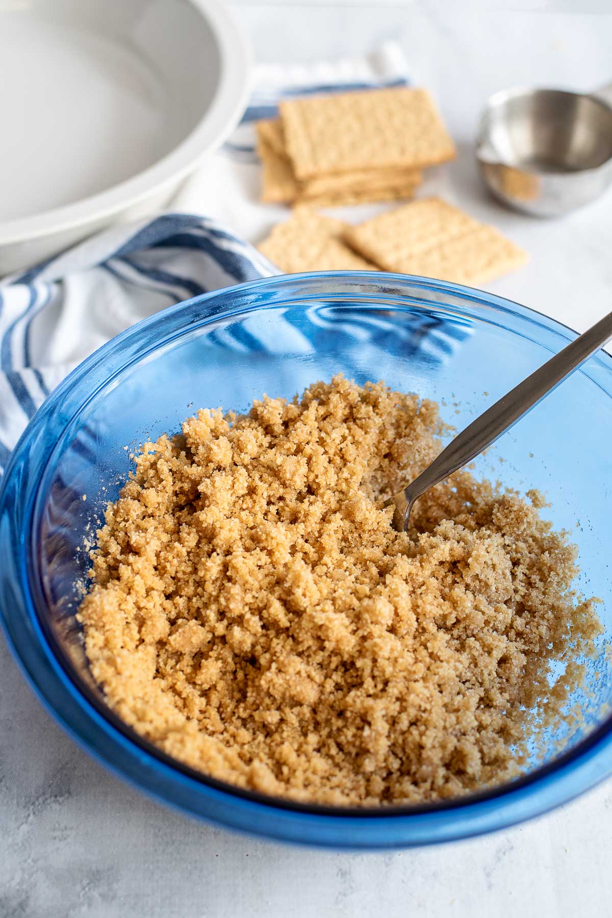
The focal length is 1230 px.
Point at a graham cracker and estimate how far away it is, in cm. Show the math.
Position in the image: (436, 243)
Edges: (346, 230), (526, 258)
Span in pixels = √((526 - 346)² + (258 - 230)²) = 182 px
Physical span ≈ 8.0 cm
Depth = focal length × physical span / span in pixels = 1230 × 8.0 / 182 = 54.1 cm
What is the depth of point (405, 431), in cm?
42.6
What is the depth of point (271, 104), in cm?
60.1
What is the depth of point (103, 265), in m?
0.511
